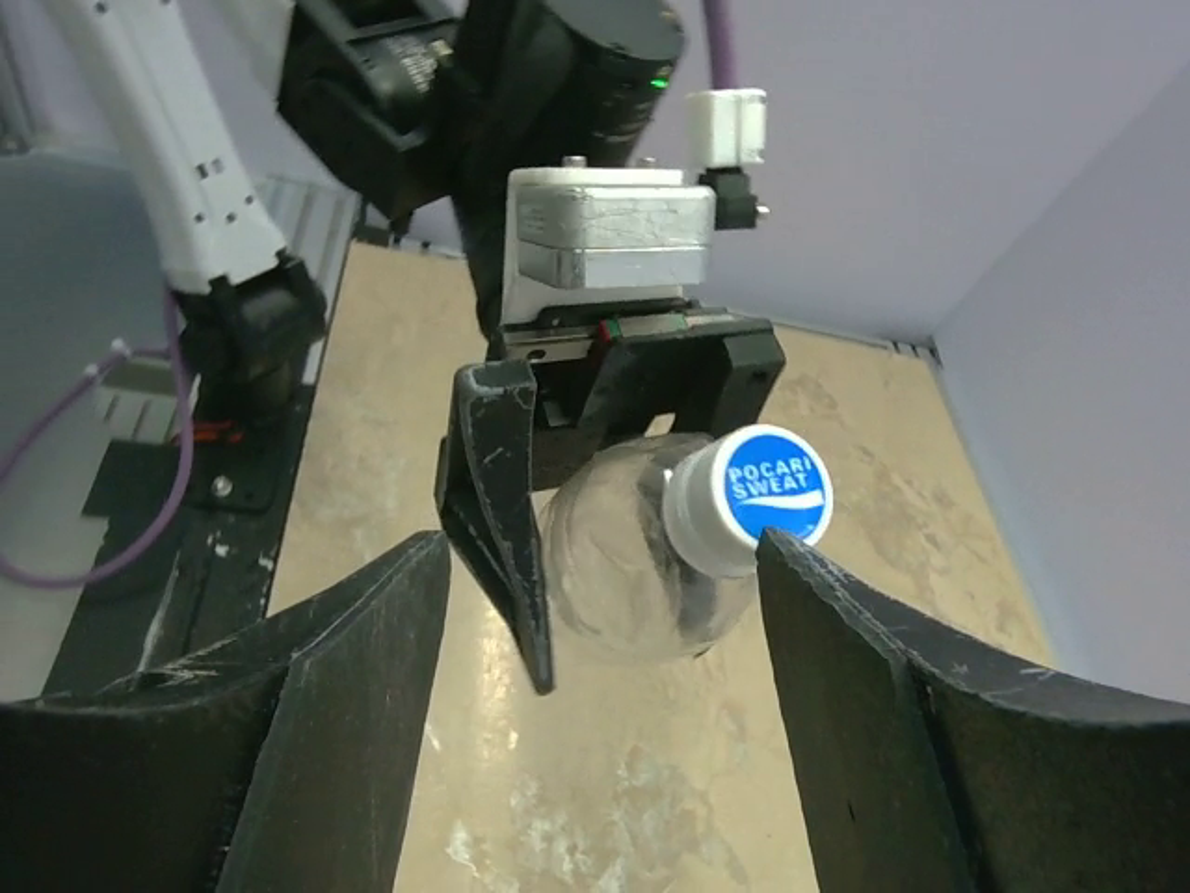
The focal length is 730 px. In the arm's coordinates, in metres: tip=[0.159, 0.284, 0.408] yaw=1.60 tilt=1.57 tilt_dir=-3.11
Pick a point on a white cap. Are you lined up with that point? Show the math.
White cap: at (757, 479)
Spot straight below the gripper: (411, 884)
Gap right in the image ≈ 0.031 m
Gap up in the image ≈ 0.016 m
Image right, in the arm's axes = (cos(yaw), sin(yaw)) = (cos(1.60), sin(1.60)) = (-0.029, 1.000)
Image up, in the arm's axes = (-sin(yaw), cos(yaw)) = (-1.000, -0.029)
Move = gap right × image right + gap up × image up = 0.031 × (-0.029, 1.000) + 0.016 × (-1.000, -0.029) = (-0.017, 0.031) m
Goal = tip + move = (0.159, 0.284) + (-0.017, 0.031) = (0.142, 0.315) m
Distance to move = √((-0.017)² + 0.031²) = 0.035 m
Lined up (within 0.02 m)? 0.035 ≥ 0.02, so no
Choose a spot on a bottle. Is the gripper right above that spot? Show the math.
Bottle: at (651, 534)
Spot straight below the gripper: (411, 884)
Gap right in the image ≈ 0.023 m
Gap up in the image ≈ 0.027 m
Image right, in the arm's axes = (cos(yaw), sin(yaw)) = (cos(1.60), sin(1.60)) = (-0.029, 1.000)
Image up, in the arm's axes = (-sin(yaw), cos(yaw)) = (-1.000, -0.029)
Move = gap right × image right + gap up × image up = 0.023 × (-0.029, 1.000) + 0.027 × (-1.000, -0.029) = (-0.028, 0.022) m
Goal = tip + move = (0.159, 0.284) + (-0.028, 0.022) = (0.131, 0.306) m
Distance to move = √((-0.028)² + 0.022²) = 0.036 m
Lined up (within 0.02 m)? 0.036 ≥ 0.02, so no
